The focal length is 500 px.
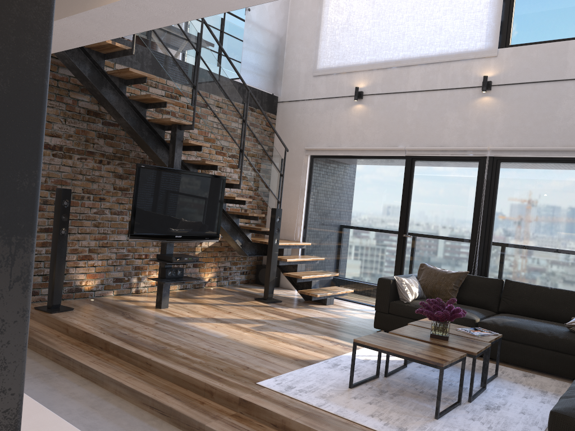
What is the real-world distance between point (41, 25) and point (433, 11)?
6684mm

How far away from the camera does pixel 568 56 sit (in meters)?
5.35

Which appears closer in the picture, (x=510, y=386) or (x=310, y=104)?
(x=510, y=386)

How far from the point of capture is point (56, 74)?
16.7ft

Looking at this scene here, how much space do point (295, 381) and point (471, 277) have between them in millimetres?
2805

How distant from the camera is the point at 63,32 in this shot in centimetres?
324

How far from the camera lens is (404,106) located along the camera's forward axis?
6502mm

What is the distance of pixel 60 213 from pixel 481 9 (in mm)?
5239

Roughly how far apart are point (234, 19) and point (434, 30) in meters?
3.75

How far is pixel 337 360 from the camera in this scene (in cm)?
411

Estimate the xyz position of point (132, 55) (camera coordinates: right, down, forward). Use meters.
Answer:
(-1.79, -1.93, 5.74)

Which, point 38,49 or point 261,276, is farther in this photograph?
point 261,276

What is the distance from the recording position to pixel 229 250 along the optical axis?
730 cm

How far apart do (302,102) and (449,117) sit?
2.31 metres

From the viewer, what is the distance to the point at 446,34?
243 inches

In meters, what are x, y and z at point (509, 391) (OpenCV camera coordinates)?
(1.66, 1.26, 3.74)

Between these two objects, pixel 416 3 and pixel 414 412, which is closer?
pixel 414 412

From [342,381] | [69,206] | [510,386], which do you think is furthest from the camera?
[69,206]

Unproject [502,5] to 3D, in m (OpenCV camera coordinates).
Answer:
(2.49, -2.52, 5.78)

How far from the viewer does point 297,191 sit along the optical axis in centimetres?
752

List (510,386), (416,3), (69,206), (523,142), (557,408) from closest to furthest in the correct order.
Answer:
(557,408), (510,386), (69,206), (523,142), (416,3)

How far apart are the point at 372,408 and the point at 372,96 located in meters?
4.69

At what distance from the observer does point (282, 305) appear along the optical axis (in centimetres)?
627
